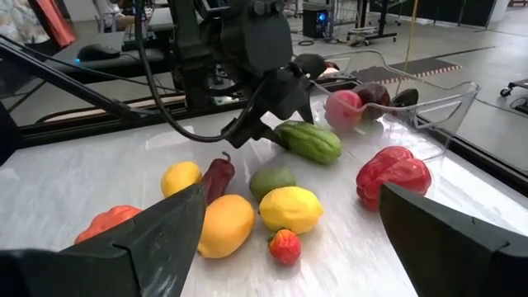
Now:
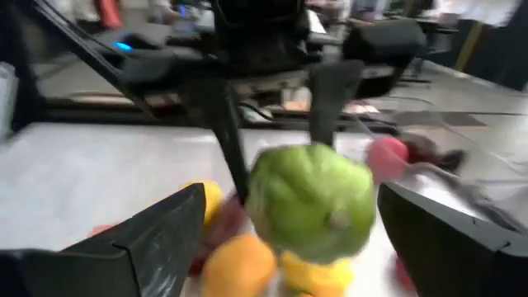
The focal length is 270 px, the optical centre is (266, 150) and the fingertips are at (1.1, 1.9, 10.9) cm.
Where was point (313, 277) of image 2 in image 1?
[286, 213]
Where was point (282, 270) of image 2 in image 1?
[261, 216]
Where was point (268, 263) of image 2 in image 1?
[249, 212]
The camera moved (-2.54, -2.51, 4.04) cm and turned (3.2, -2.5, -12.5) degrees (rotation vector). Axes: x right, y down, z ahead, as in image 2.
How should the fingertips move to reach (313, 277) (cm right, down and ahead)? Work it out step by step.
Same point in image 1: (286, 213)
Lens distortion: small
Without the rotation = (286, 213) rotated by (-3.2, 2.5, 12.5) degrees = (282, 233)
Disparity in y = 233 − 277 = -44 px
Pixels from centre = 233 − 150 = 83 px
Depth = (focal length × move down − pixels from centre × move ahead) / disparity = (270 × (-2.51) − 83 × 4.04) / (-44) = (-677.7 − 335.32) / (-44) = -1013.02 / (-44) = 23.0 cm
Right of the camera = (x − centre x) × depth / focal length = (313 − 266) × 23.0 / 270 = 4.0 cm
Down from the camera = (y − centre y) × depth / focal length = (277 − 150) × 23.0 / 270 = 10.8 cm
From the fingertips = (right, down, depth) − fingertips = (4.0, 10.8, 23.0) − (1.1, 1.9, 10.9) = (2.9, 8.9, 12.1) cm
Between the fingers? no
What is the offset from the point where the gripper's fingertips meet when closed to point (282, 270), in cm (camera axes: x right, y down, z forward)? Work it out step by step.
Same point in image 1: (261, 216)
Lens distortion: small
Without the rotation = (261, 216) rotated by (-3.2, 2.5, 12.5) degrees = (257, 231)
Disparity in y = 231 − 270 = -39 px
Pixels from centre = 231 − 150 = 81 px
Depth = (focal length × move down − pixels from centre × move ahead) / disparity = (270 × (-2.51) − 81 × 4.04) / (-39) = (-677.7 − 327.24) / (-39) = -1004.94 / (-39) = 25.8 cm
Right of the camera = (x − centre x) × depth / focal length = (282 − 266) × 25.8 / 270 = 1.5 cm
Down from the camera = (y − centre y) × depth / focal length = (270 − 150) × 25.8 / 270 = 11.5 cm
From the fingertips = (right, down, depth) − fingertips = (1.5, 11.5, 25.8) − (1.1, 1.9, 10.9) = (0.4, 9.6, 14.9) cm
Between the fingers? no
